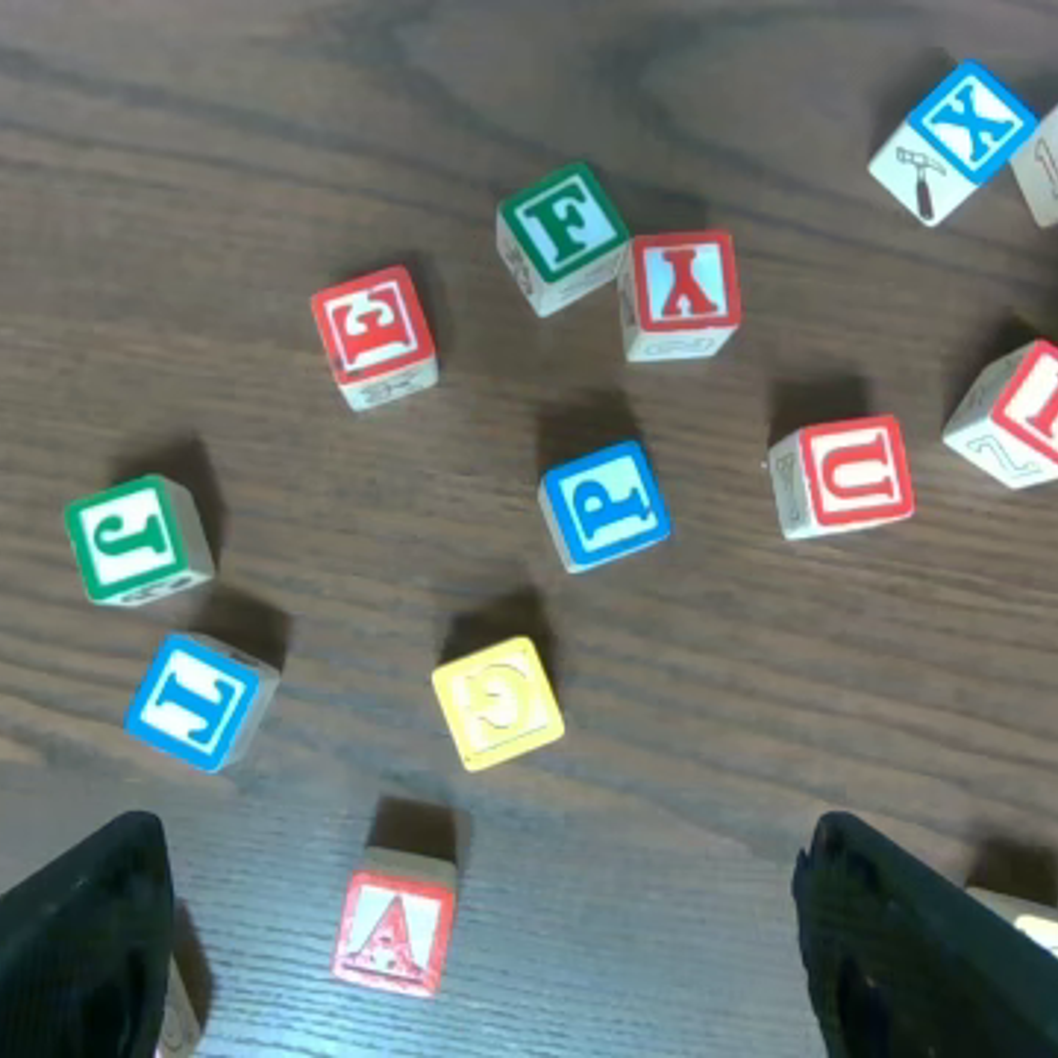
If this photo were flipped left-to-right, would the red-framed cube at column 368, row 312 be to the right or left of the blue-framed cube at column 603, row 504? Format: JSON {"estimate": "right"}
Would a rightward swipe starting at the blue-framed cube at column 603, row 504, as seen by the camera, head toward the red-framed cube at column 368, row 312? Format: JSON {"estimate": "no"}
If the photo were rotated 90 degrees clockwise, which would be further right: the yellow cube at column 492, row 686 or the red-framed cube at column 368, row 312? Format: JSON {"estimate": "the red-framed cube"}
